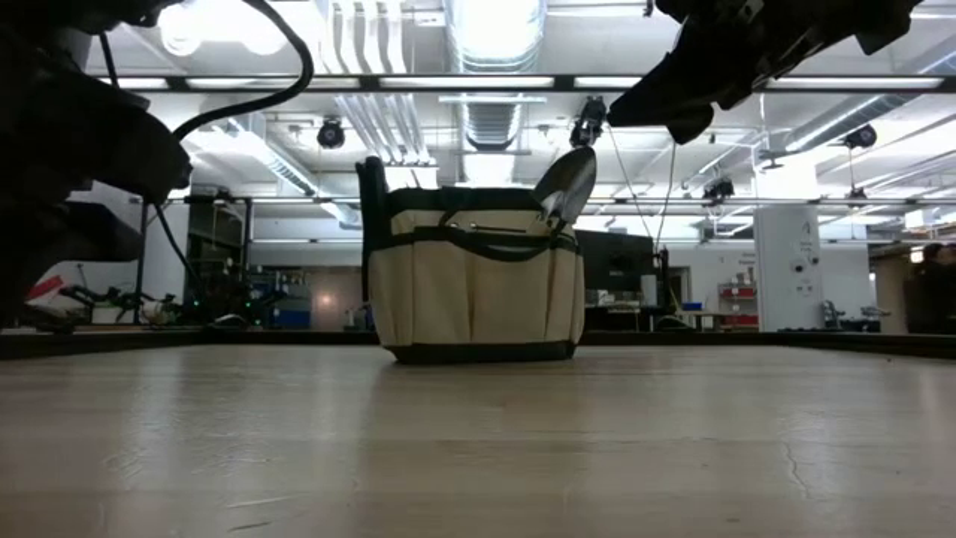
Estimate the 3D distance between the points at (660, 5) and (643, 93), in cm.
10.2
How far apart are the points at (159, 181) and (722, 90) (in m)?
0.35
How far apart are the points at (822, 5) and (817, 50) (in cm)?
3.2
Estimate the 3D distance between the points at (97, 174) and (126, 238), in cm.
5.3
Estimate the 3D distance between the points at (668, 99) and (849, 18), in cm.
13.8
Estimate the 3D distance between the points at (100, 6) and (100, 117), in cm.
5.7
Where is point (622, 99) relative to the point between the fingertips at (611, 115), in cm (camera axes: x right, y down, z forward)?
0.4, -0.8, -1.2
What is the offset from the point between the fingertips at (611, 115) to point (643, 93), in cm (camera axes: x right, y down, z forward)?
1.8, -1.1, -1.6
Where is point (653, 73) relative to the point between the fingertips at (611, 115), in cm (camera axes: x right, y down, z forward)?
2.4, -2.4, -1.9
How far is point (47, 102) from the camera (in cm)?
21.9
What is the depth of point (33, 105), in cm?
21.8
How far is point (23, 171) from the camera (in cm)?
25.3
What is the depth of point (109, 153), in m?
0.22
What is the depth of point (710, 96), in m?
0.34
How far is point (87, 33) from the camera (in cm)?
27.2
